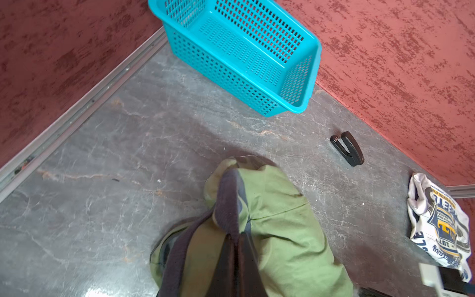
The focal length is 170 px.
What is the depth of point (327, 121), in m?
0.528
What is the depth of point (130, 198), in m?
0.283
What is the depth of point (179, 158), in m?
0.332
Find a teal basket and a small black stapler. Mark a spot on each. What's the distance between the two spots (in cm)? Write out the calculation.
Teal basket: at (239, 49), depth ≈ 47.8 cm
Small black stapler: at (348, 151), depth ≈ 49.6 cm
Difference across the image ≈ 42.7 cm
Depth difference = 49.6 - 47.8 = 1.8 cm
Total distance = √(difference across the image² + depth difference²) = √(42.7² + 1.8²) = 42.7 cm
